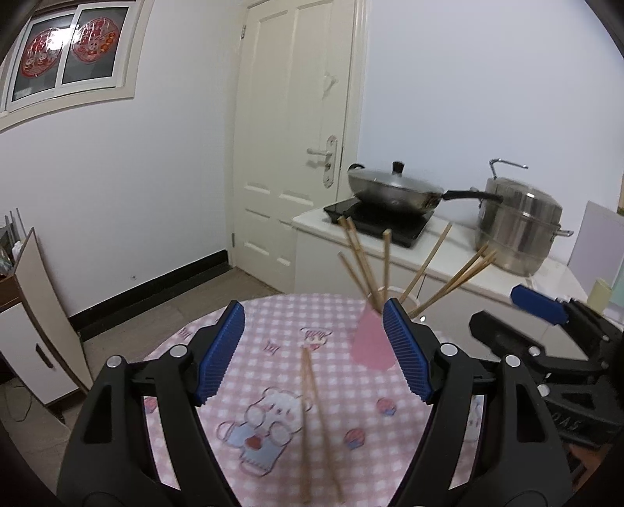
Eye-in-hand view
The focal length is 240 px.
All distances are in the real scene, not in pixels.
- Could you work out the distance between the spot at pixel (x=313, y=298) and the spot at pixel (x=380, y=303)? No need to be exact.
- Just about 22 cm.
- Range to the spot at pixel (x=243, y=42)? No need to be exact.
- Maybe 116 cm.
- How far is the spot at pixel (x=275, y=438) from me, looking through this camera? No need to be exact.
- Maybe 21 cm.
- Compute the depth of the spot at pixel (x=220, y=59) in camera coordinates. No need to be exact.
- The camera is 120 cm from the spot at pixel (x=220, y=59).
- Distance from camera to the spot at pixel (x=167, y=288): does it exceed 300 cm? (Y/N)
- N
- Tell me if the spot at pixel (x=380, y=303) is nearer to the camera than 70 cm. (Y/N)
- Y
